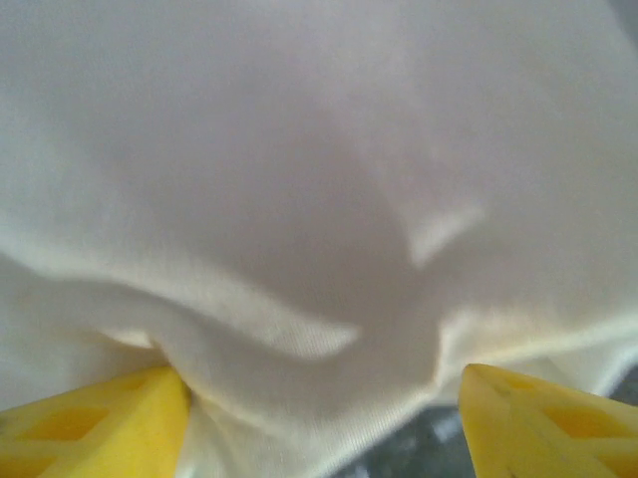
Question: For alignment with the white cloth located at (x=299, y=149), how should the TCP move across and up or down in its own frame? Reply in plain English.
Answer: To center the white cloth located at (x=299, y=149) on the tool axis, the gripper moves 0.006 metres left and 0.049 metres up.

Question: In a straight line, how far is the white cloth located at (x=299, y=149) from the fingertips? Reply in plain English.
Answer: The Euclidean distance from the gripper fingertips to the white cloth located at (x=299, y=149) is 0.058 metres.

